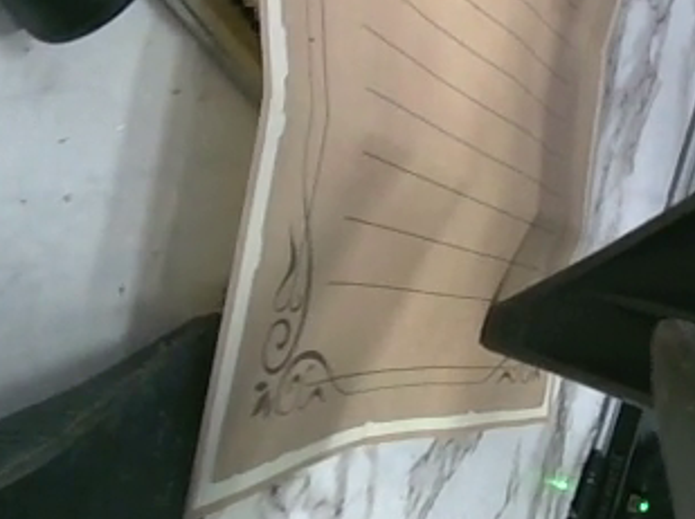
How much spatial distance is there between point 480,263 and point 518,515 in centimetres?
10.1

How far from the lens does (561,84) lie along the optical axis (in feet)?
0.869

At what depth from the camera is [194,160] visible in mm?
150

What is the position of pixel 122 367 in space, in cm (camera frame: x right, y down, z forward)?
(-3.0, 1.4, 12.5)

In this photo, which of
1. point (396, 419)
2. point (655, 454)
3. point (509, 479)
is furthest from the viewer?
point (655, 454)

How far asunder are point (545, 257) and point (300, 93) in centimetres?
13.6

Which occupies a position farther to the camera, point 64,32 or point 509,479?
point 509,479

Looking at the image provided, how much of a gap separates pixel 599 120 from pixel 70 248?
0.215 meters

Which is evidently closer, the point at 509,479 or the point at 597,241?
the point at 509,479

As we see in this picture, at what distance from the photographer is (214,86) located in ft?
0.495

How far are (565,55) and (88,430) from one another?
0.206m

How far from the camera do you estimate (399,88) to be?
18.9 centimetres

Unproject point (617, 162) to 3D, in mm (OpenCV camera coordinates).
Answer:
(101, -36, 320)

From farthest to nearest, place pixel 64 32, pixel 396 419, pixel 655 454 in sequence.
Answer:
pixel 655 454
pixel 396 419
pixel 64 32

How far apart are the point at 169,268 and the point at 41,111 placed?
0.112 ft

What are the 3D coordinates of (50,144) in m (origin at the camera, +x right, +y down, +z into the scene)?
(-0.040, -0.016, 0.128)

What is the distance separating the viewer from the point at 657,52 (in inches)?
13.57

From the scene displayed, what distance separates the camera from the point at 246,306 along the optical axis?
0.149m

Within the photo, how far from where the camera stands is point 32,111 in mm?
125

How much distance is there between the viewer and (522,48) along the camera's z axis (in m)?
0.241

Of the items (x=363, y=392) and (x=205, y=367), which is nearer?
(x=205, y=367)

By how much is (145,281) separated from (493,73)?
0.394 feet

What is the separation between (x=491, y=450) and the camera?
0.862 feet
